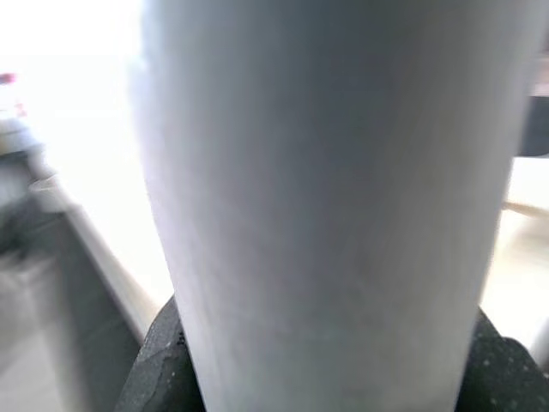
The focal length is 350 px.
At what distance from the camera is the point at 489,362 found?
62 mm

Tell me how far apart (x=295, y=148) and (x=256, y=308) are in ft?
0.087

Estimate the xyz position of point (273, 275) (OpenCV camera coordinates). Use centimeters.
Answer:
(0.0, 1.1, 5.3)

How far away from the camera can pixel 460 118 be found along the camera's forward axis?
0.144 ft

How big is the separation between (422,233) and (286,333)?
0.085 feet

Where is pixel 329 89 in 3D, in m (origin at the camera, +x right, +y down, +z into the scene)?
(0.007, -0.013, 0.041)

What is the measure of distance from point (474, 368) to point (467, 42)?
0.054 m

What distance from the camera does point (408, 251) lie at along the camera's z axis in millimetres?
50

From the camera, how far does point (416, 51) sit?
4.0 centimetres

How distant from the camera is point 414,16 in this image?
39 millimetres

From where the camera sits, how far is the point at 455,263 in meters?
0.053

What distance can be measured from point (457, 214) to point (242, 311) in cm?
3.6

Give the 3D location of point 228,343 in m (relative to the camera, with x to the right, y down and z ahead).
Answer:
(-0.008, 0.024, 0.060)

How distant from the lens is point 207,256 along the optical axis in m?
0.056

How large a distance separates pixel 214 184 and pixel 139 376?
0.037m

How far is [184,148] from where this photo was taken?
0.051 meters

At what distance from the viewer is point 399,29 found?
3.9cm

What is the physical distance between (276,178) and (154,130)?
0.020 m
